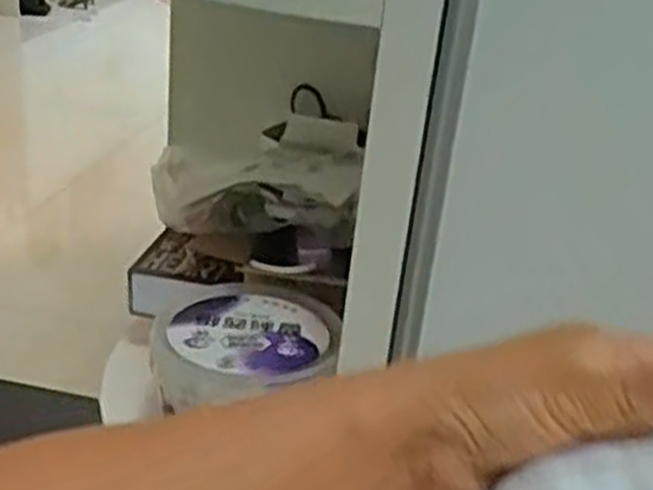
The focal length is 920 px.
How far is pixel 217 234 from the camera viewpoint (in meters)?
0.966

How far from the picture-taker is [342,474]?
34.2 centimetres

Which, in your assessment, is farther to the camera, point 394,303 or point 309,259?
point 309,259

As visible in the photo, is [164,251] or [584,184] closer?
[584,184]

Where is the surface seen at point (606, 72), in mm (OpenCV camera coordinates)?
(188, -115, 644)

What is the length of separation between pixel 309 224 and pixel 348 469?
61.7cm

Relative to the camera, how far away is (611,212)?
705 millimetres

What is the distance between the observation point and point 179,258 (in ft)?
3.284

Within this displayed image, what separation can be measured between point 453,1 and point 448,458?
0.352 meters

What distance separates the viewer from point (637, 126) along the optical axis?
2.205 feet

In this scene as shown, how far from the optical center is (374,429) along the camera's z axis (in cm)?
34.6

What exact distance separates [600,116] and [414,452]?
0.395m

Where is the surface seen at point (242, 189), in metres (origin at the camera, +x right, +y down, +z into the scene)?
(-0.089, -0.059, 0.981)

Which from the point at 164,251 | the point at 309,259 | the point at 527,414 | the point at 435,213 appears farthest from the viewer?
the point at 164,251

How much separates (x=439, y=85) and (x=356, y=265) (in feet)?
0.467

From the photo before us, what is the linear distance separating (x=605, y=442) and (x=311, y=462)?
10.4 cm

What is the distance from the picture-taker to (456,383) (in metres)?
0.350

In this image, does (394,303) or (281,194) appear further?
(281,194)

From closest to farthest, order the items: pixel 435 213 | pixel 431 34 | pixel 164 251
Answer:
pixel 431 34 < pixel 435 213 < pixel 164 251

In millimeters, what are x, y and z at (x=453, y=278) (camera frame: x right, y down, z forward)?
(95, 26, 706)

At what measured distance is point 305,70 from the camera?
3.875 ft

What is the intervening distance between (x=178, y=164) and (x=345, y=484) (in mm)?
719

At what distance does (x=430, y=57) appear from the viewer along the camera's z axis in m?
0.615
